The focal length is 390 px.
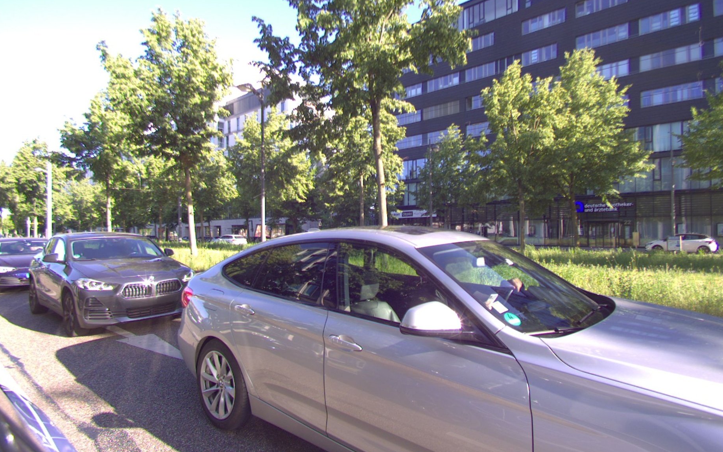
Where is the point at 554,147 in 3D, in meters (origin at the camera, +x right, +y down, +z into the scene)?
(8.79, -3.46, 18.18)

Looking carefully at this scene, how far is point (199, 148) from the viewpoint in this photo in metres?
15.9

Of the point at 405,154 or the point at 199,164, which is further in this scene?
the point at 405,154

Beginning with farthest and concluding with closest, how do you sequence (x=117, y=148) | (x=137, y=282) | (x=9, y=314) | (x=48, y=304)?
(x=117, y=148) > (x=9, y=314) > (x=48, y=304) > (x=137, y=282)

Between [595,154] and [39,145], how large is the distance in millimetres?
45825

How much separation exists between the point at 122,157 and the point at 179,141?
10.0 m

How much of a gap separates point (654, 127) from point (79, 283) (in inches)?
1737

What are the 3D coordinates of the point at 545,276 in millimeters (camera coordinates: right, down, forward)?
(1338, 359, 2902)

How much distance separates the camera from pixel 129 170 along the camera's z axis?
2213cm

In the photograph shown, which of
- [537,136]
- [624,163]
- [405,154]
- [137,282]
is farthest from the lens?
[405,154]

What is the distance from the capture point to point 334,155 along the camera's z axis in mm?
24877

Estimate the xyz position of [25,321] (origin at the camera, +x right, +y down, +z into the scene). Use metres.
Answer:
(-5.97, 1.64, 6.79)

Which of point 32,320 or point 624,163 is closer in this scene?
point 32,320

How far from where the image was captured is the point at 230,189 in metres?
38.7

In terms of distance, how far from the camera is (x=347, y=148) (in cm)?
2706

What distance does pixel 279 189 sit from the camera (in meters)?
30.0

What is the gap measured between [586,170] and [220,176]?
3104 centimetres

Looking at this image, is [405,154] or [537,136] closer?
[537,136]

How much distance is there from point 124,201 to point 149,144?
41.0 m

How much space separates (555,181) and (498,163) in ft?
41.2

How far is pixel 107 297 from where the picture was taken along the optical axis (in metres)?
5.46

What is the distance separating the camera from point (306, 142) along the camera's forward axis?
1169 cm

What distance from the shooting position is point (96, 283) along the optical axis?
5.46 meters
